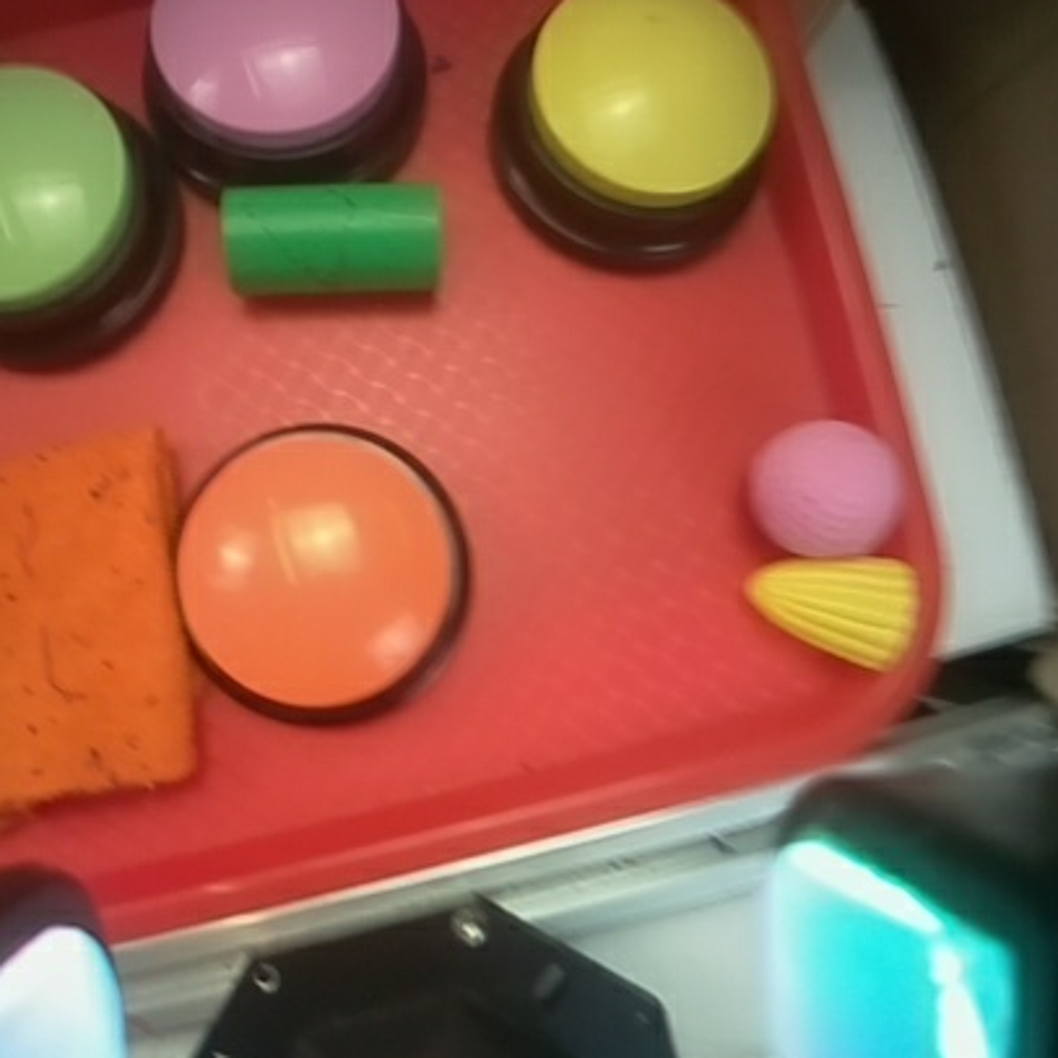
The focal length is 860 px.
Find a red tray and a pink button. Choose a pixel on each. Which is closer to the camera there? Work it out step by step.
Red tray: at (588, 409), depth ≈ 26.3 cm
Pink button: at (276, 63), depth ≈ 22.6 cm
Depths: 22.6 < 26.3
Closer to the camera: pink button
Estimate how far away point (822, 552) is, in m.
0.243
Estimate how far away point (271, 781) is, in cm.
25.7
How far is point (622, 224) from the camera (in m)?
0.246
